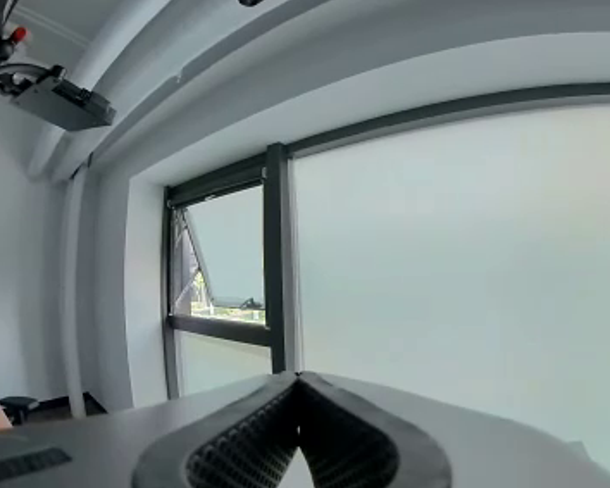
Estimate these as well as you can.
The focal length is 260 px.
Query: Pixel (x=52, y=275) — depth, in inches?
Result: around 61.5 inches
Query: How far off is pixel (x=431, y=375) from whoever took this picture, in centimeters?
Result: around 86.0 centimeters
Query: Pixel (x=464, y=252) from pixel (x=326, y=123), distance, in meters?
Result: around 0.712 meters
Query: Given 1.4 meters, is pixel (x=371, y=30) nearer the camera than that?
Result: yes
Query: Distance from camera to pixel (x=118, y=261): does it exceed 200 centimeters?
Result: no
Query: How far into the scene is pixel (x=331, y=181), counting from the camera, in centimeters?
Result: around 109.8 centimeters
